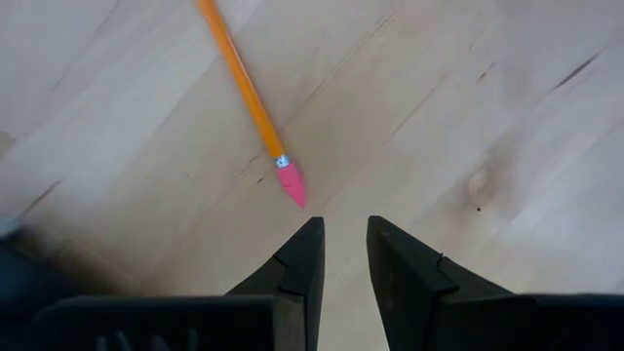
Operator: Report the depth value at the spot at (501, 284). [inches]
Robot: About 8.1 in.
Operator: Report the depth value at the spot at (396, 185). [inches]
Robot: About 7.1 in.
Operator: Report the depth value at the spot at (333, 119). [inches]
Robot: About 6.6 in.
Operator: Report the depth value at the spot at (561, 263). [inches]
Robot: About 8.1 in.
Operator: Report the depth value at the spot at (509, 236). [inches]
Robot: About 7.7 in.
